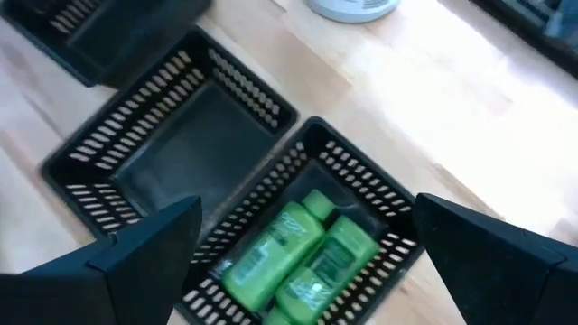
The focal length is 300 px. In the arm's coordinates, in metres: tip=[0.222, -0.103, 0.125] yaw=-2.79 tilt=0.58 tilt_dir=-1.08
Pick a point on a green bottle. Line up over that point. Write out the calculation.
Green bottle: pixel (292, 235)
Going straight down, the gripper lands at: (314, 218)
Gap right in the picture ~ -0.016 m
Gap up in the picture ~ -0.012 m
Picture right, in the arm's axes = (cos(yaw), sin(yaw)) = (cos(-2.79), sin(-2.79)) = (-0.939, -0.344)
Picture up, in the arm's axes = (-sin(yaw), cos(yaw)) = (0.344, -0.939)
Move = gap right * picture right + gap up * picture up = -0.016 * (-0.939, -0.344) + (-0.012) * (0.344, -0.939) = (0.011, 0.017) m
Goal = tip + move = (0.222, -0.103) + (0.011, 0.017) = (0.233, -0.086) m
Distance to move = sqrt(0.011**2 + 0.017**2) = 0.02025 m
Already lined up (within 0.02 m)? 0.02025 >= 0.02, so no
